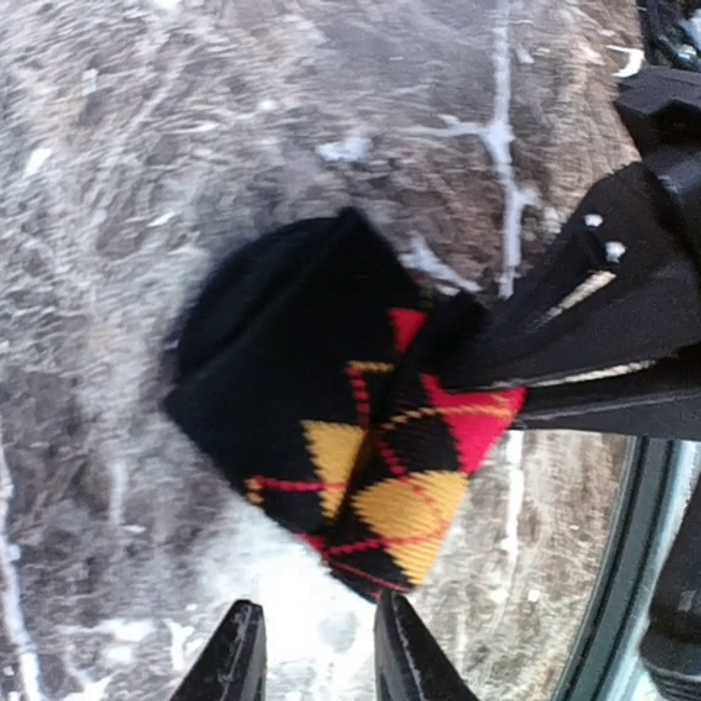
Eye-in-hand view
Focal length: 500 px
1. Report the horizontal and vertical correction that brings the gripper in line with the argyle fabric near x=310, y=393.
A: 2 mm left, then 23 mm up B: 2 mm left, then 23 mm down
A
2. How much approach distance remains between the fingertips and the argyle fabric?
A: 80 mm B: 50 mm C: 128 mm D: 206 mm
B
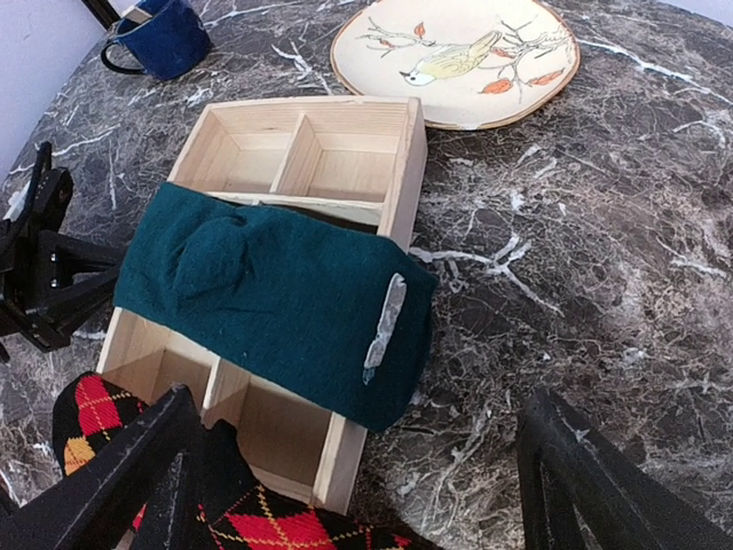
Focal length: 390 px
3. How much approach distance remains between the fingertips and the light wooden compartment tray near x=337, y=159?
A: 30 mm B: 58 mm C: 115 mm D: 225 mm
D
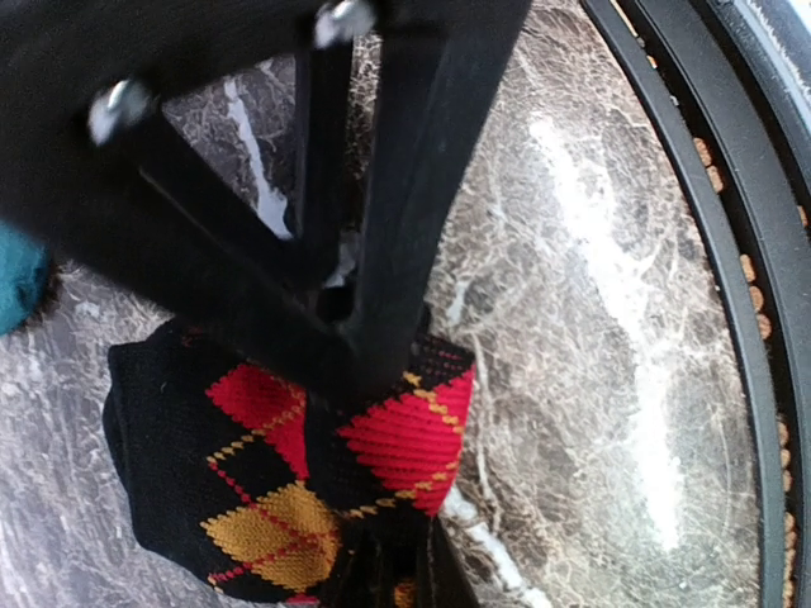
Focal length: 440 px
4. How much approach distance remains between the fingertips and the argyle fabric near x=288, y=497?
14 mm
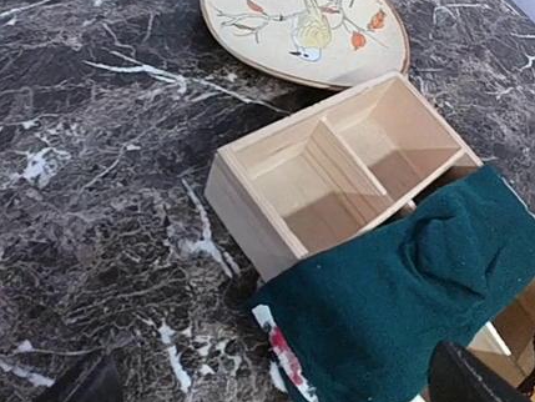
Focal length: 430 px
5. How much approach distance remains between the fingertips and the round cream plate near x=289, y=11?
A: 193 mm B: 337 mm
B
